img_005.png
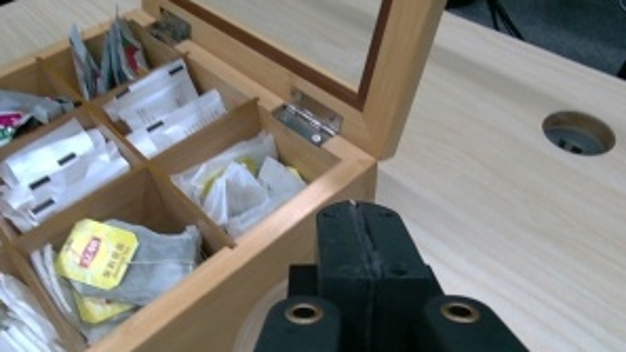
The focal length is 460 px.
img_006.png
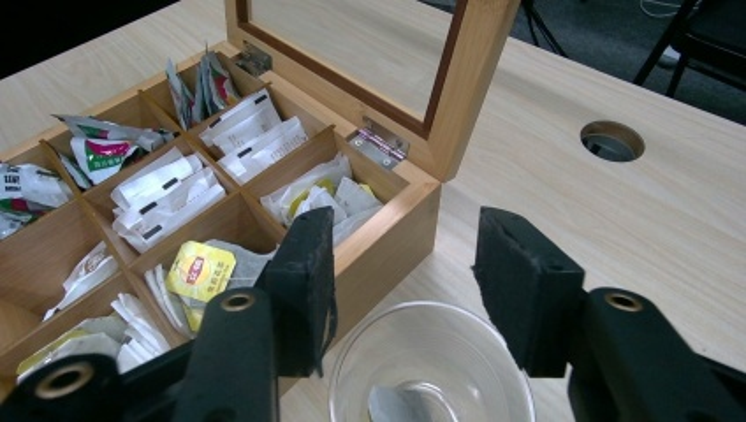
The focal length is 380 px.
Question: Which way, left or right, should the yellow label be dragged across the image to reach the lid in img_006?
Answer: Right.

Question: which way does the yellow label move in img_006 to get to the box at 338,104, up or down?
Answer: Up.

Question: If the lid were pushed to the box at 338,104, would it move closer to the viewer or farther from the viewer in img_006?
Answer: Closer.

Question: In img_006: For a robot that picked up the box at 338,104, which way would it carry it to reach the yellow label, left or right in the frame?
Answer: Left.

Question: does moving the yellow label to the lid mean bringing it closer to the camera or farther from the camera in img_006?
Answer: Farther.

